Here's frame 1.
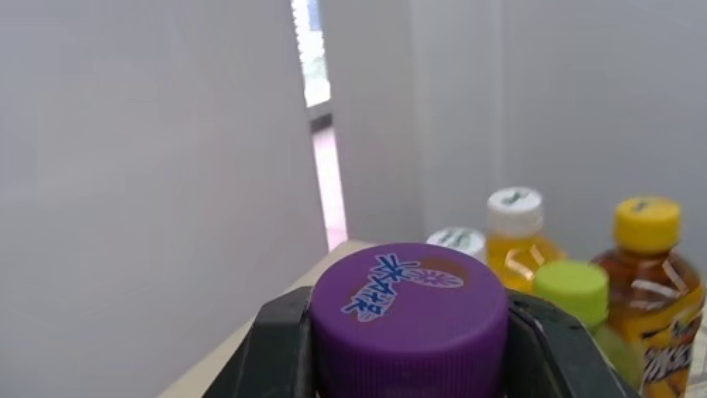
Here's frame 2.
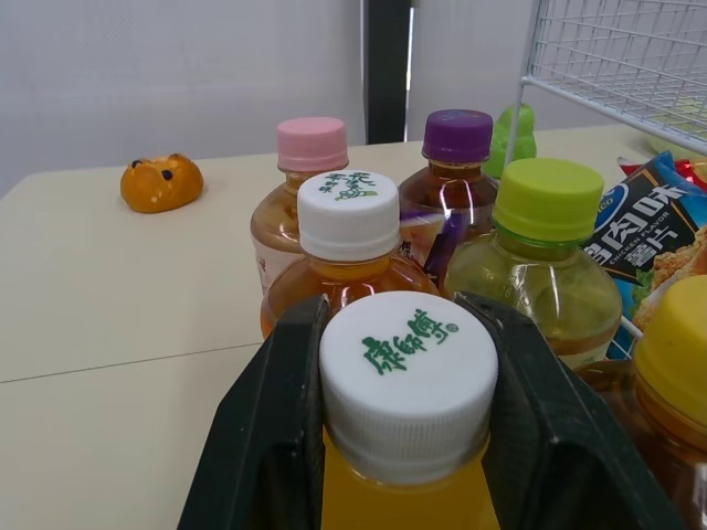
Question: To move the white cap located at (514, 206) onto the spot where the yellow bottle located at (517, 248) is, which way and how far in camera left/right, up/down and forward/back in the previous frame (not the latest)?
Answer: right: 2 mm, down: 22 mm, forward: 3 mm

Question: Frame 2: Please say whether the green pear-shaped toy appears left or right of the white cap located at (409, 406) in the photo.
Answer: right

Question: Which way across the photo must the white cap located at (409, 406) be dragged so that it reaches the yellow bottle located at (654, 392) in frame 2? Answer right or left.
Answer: right

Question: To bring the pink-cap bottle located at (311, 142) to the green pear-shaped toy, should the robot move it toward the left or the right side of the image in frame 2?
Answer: right

